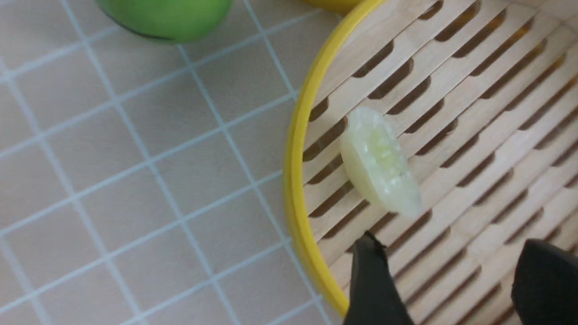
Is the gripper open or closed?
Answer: The gripper is open.
What's the depth of the spot at (3, 123) in this frame? No need to be exact.
Answer: 235 millimeters
I'm wondering how far the point at pixel (166, 18) is from the spot at (415, 201). No need to be exact.
Answer: 149 millimeters
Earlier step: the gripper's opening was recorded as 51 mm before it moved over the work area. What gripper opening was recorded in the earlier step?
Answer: 51 mm
how far away is the point at pixel (166, 18) from the camera in this shot
No need to be exact.
Answer: 198 millimeters
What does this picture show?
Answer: A pale green piece, possibly a cut of vegetable, lies on a slatted, yellow-rimmed round surface on a grey tiled top, with dark gripper fingers at the bottom edge and part of a green object at the top.
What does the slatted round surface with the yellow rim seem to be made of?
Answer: Wood or bamboo
What distance separates the spot at (227, 165) from the spot at (251, 280)? No need to be exact.
Answer: 70 millimeters
